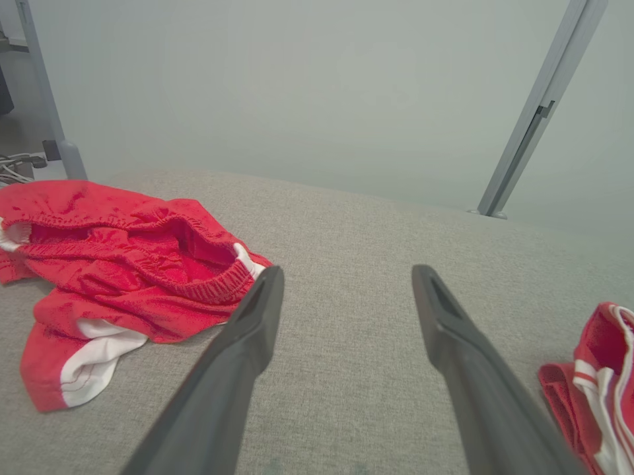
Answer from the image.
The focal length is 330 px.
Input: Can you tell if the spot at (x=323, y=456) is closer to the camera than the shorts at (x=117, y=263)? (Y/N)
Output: Y
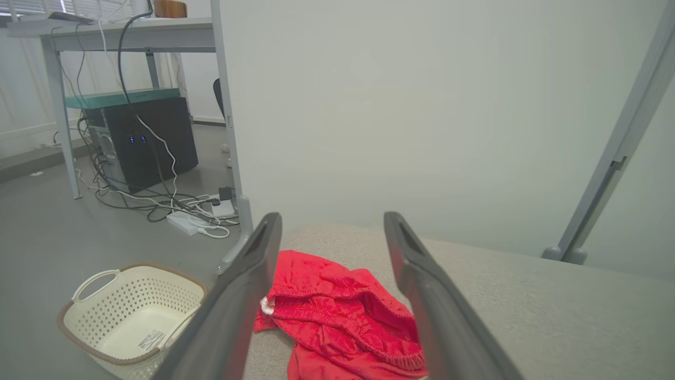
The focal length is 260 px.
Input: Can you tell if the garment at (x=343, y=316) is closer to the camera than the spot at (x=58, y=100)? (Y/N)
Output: Y
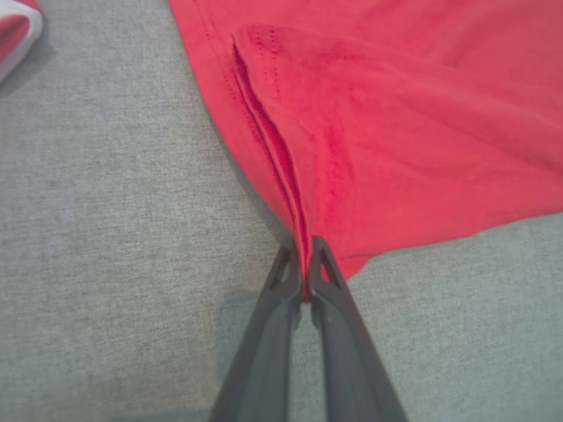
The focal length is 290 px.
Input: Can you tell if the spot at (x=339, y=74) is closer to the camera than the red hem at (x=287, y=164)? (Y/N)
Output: N
